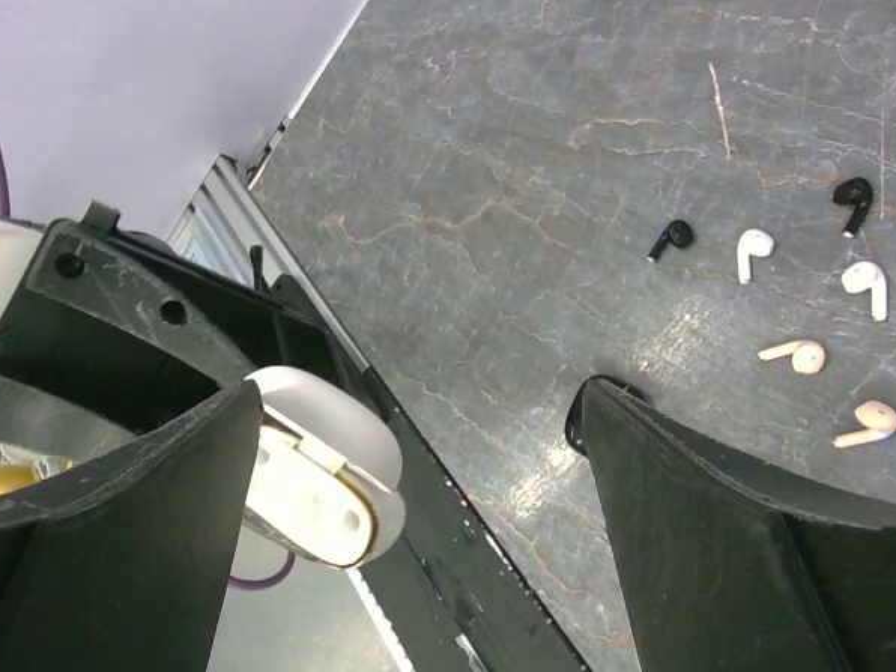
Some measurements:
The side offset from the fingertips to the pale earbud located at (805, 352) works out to 20.5 cm right.
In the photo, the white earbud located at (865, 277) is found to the right of the gripper.
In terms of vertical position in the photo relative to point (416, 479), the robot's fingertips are further up.
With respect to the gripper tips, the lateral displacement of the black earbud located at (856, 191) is 23.4 cm right.
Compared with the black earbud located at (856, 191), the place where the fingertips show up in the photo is lower.
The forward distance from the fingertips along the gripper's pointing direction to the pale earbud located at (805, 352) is 10.5 cm.
